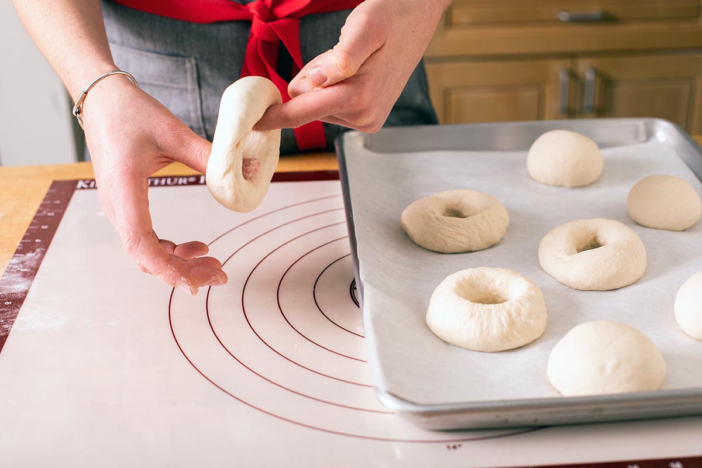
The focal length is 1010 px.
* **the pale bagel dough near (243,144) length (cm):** 10
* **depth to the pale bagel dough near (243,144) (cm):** 76
